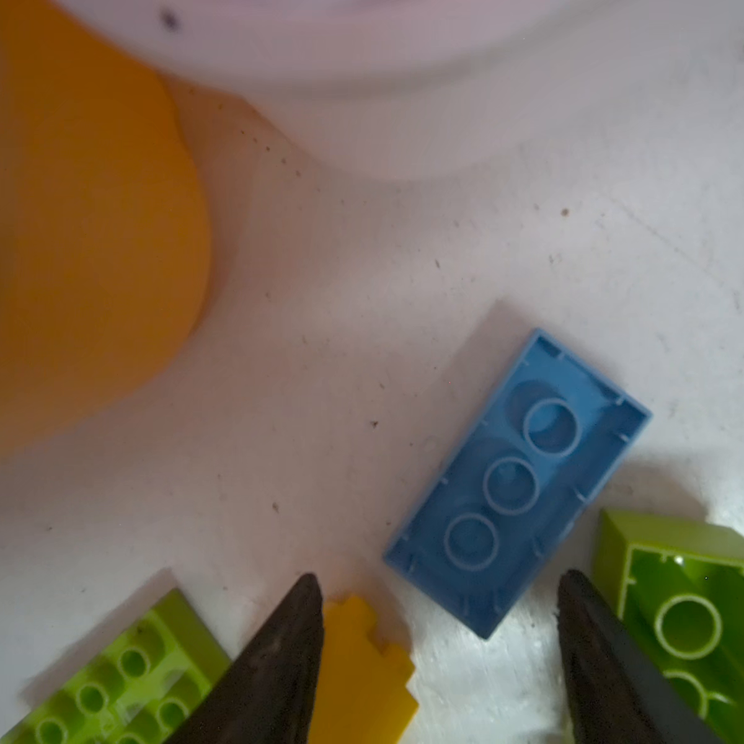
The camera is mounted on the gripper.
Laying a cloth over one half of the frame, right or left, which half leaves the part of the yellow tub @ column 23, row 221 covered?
Left

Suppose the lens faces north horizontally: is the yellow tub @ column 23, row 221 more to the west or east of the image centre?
West

